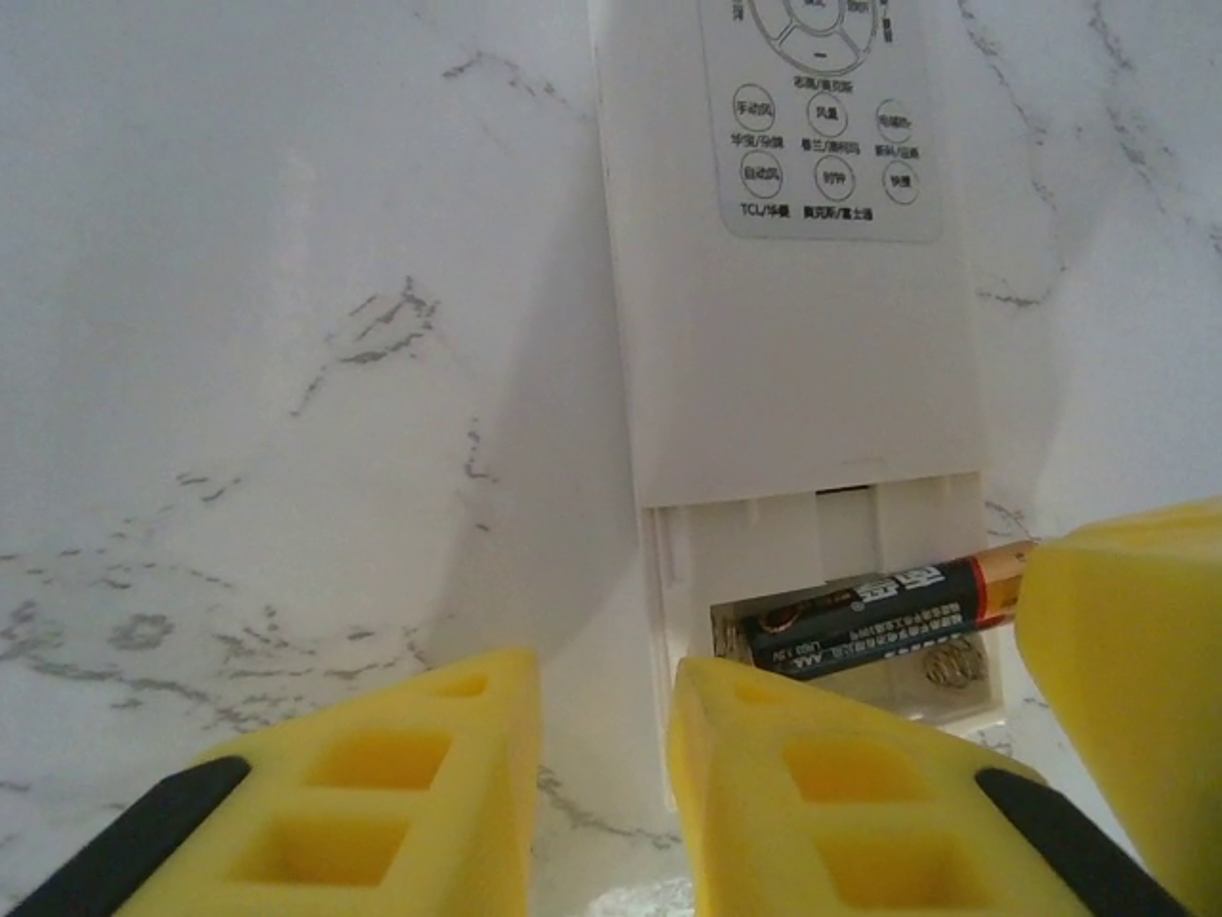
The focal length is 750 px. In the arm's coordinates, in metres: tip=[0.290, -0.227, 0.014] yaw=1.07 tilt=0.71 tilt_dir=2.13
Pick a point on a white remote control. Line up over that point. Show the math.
White remote control: pixel (802, 383)
Spot straight below the gripper: (599, 679)
Offset right in the image: about 0.020 m
Offset up in the image: about 0.039 m
Image right, in the arm's axes = (cos(yaw), sin(yaw)) = (cos(1.07), sin(1.07)) = (0.480, 0.877)
Image up, in the arm's axes = (-sin(yaw), cos(yaw)) = (-0.877, 0.480)
Move = offset right * image right + offset up * image up = 0.020 * (0.480, 0.877) + 0.039 * (-0.877, 0.480) = (-0.025, 0.036) m
Target = tip + move = (0.290, -0.227) + (-0.025, 0.036) = (0.265, -0.191) m
Length of the move = sqrt((-0.025)^2 + 0.036^2) = 0.044 m
Lined up already (within 0.02 m)? 0.044 >= 0.02, so no
